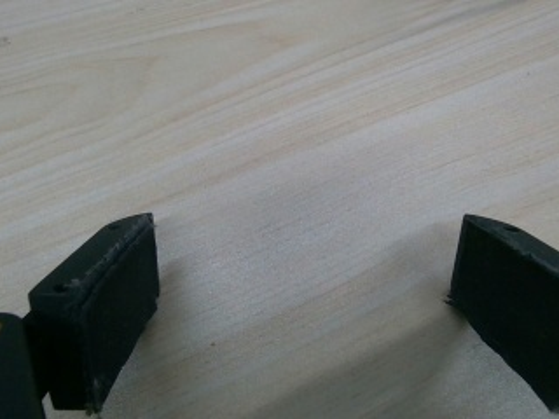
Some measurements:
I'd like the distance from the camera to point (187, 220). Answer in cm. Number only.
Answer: 14.9
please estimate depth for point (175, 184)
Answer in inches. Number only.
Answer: 6.2
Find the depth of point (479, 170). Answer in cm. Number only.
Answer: 16.1
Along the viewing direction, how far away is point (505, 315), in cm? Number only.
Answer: 8.8
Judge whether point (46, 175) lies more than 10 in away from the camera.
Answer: No
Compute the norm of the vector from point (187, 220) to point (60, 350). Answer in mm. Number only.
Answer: 83
